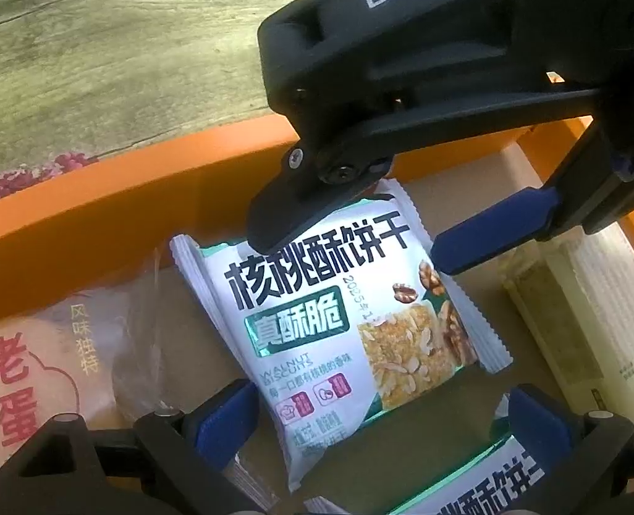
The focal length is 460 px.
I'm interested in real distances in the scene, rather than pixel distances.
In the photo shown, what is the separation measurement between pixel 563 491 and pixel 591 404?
156 mm

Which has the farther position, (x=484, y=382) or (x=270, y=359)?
(x=484, y=382)

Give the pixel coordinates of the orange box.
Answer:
(73, 219)

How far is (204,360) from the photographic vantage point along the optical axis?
0.176 meters

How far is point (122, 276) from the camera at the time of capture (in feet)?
0.596

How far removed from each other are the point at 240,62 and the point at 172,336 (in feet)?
0.520

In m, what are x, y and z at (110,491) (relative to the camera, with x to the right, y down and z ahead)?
(-0.036, 0.038, 0.064)

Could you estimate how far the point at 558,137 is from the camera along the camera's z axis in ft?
0.782

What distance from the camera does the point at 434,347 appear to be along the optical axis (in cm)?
18.2

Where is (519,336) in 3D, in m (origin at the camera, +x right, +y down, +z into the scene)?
(0.098, 0.038, 0.207)

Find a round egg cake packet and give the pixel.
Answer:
(12, 368)

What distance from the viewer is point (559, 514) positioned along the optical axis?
55 millimetres

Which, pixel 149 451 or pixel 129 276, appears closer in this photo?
pixel 149 451

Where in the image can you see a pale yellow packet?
[598, 319]

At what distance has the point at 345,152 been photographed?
0.100 m

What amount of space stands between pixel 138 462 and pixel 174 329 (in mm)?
95

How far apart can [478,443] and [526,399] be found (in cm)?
7.6

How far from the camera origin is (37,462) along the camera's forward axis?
75 millimetres

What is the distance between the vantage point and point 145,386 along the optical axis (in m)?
0.166

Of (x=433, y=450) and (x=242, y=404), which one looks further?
(x=433, y=450)
